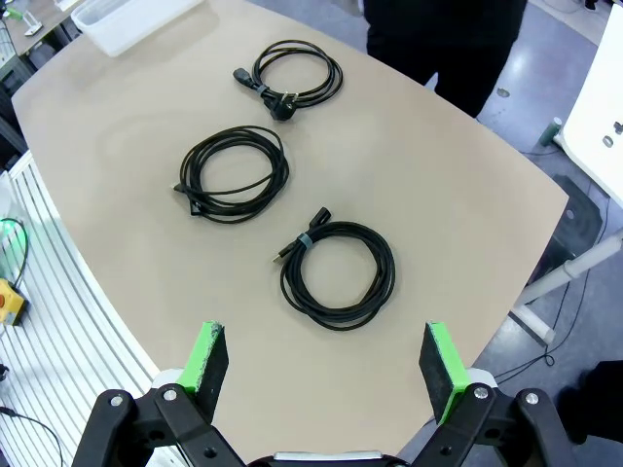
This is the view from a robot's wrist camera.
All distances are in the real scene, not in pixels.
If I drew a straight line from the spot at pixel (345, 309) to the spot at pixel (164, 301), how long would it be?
My estimate is 237 mm.

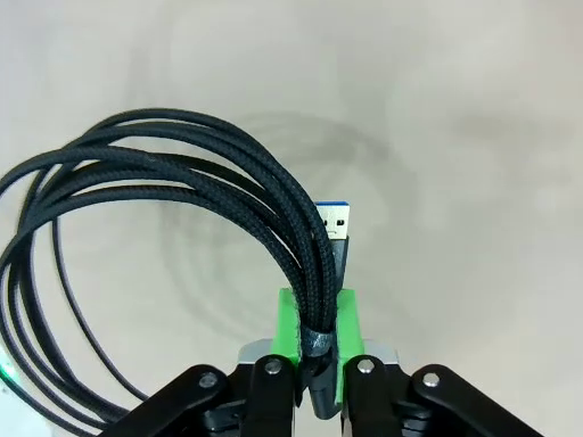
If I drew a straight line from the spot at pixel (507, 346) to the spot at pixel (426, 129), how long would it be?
My estimate is 186 mm.

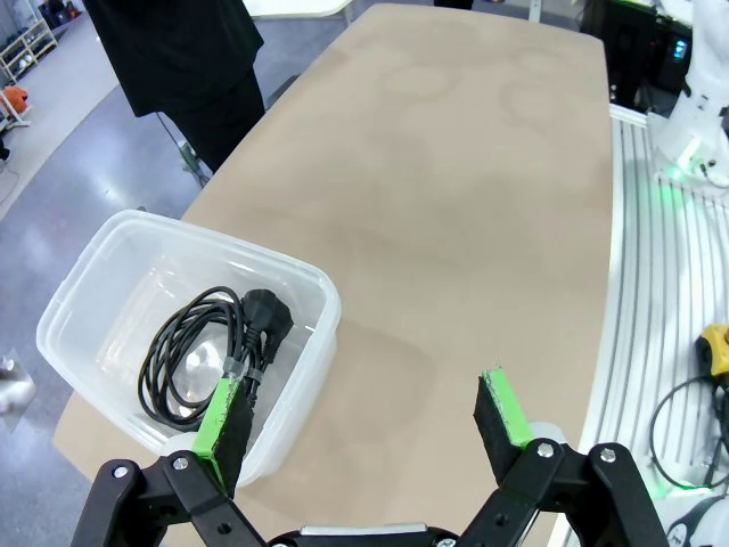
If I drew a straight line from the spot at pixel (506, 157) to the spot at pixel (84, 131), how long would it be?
My estimate is 3204 mm.

